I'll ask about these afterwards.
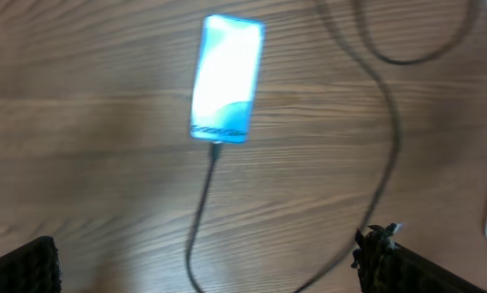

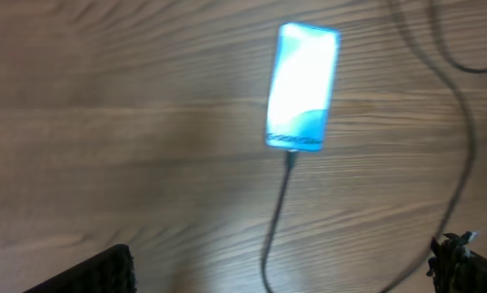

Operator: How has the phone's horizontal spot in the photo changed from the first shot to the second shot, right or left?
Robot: Right.
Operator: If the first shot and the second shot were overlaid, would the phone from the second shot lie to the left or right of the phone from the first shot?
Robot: Right.
